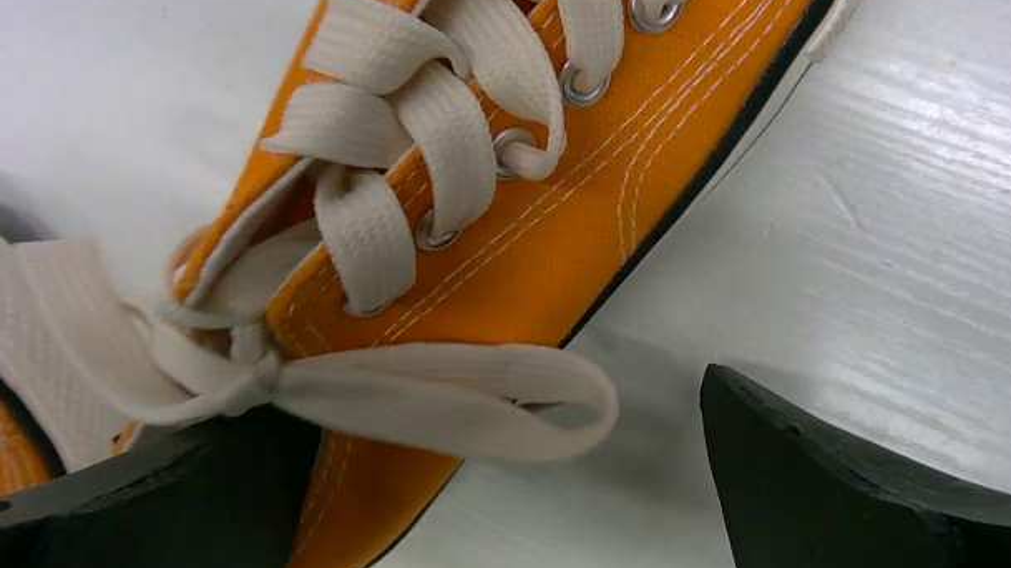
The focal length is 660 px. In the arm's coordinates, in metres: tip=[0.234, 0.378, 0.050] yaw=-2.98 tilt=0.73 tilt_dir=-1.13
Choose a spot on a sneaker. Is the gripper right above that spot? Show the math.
Sneaker: at (525, 77)
Spot straight below the gripper: (511, 386)
Error right in the image: about 0.015 m
Error up in the image: about 0.061 m
Image right, in the arm's axes = (cos(yaw), sin(yaw)) = (cos(-2.98), sin(-2.98)) = (-0.987, -0.161)
Image up, in the arm's axes = (-sin(yaw), cos(yaw)) = (0.161, -0.987)
Move = error right * image right + error up * image up = 0.015 * (-0.987, -0.161) + 0.061 * (0.161, -0.987) = (-0.005, -0.063) m
Target = tip + move = (0.234, 0.378) + (-0.005, -0.063) = (0.229, 0.315) m
Distance to move = sqrt((-0.005)^2 + (-0.063)^2) = 0.063 m
Lined up (within 0.02 m)? 0.063 >= 0.02, so no
